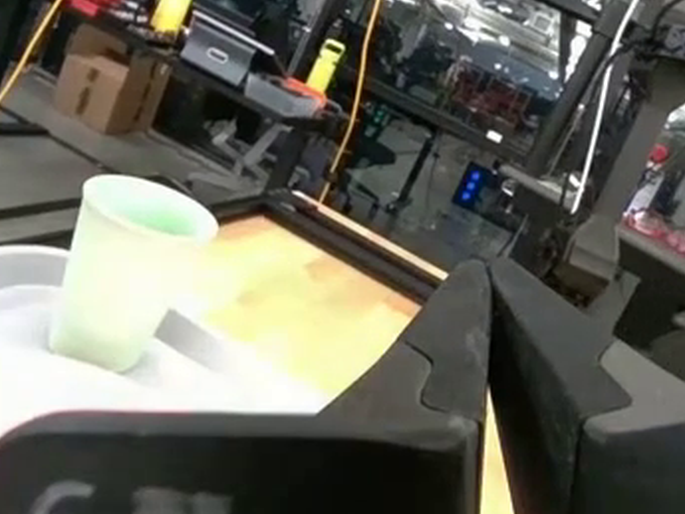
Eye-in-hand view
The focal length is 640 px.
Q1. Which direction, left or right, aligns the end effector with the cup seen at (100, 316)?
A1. left

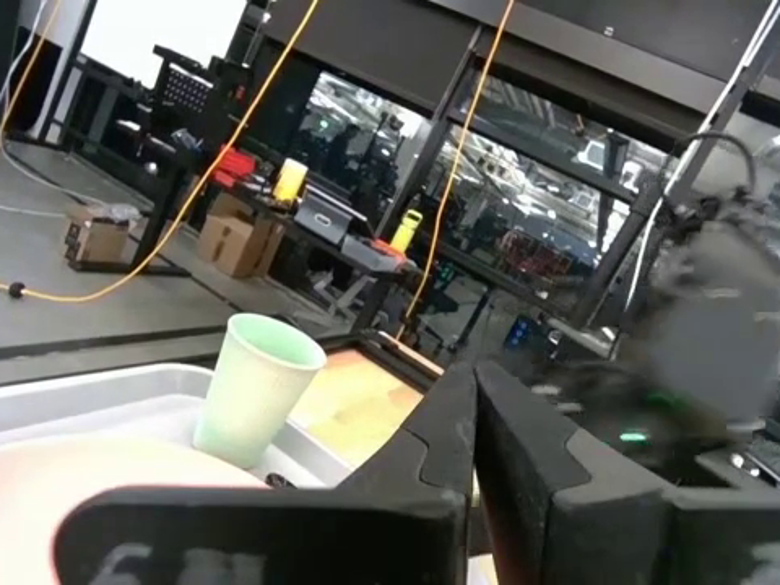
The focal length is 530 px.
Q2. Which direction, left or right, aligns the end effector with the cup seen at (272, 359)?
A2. left

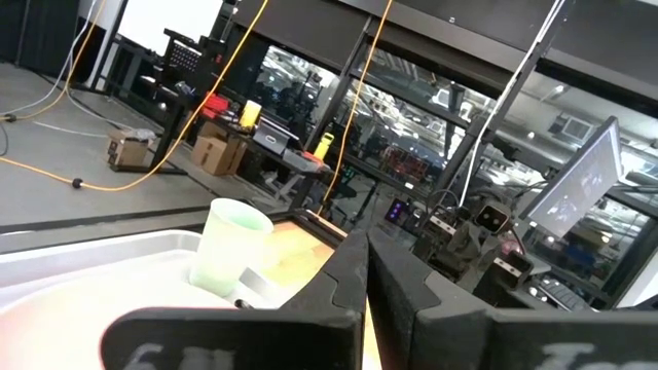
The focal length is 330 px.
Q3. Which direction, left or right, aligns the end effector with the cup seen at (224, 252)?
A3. left

